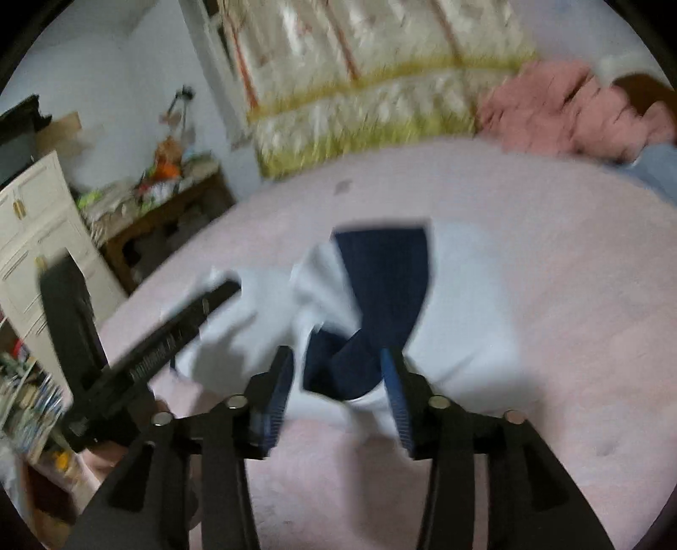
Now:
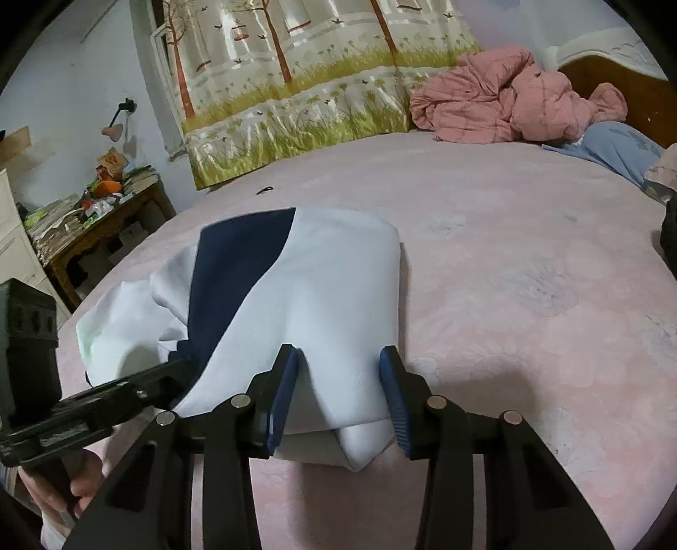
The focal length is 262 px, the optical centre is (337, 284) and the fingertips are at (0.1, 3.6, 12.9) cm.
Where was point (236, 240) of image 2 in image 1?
[383, 251]
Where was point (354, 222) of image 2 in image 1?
[469, 239]
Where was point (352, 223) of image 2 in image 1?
[468, 240]
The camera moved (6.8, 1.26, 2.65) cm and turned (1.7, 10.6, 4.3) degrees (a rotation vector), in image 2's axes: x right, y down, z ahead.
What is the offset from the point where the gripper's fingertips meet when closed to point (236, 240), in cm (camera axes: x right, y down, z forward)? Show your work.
Match in image 1: (383, 251)
Lens distortion: too large to triangulate
Depth ~ 19.9 cm
Right of the camera ~ -8.2 cm
Down from the camera ~ -3.6 cm
From the fingertips = (right, down, depth) - fingertips = (-8.2, -3.6, 19.9) - (0.1, 3.6, 12.9) = (-8.3, -7.2, 7.0) cm
Between the fingers? no
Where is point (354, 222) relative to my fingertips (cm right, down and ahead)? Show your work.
Match in image 1: (469, 239)
Lens distortion: too large to triangulate
Depth ~ 22.6 cm
Right of the camera ~ 1.5 cm
Down from the camera ~ -5.5 cm
From the fingertips = (right, down, depth) - fingertips = (1.5, -5.5, 22.6) - (0.1, 3.6, 12.9) = (1.4, -9.1, 9.7) cm
Between the fingers? no
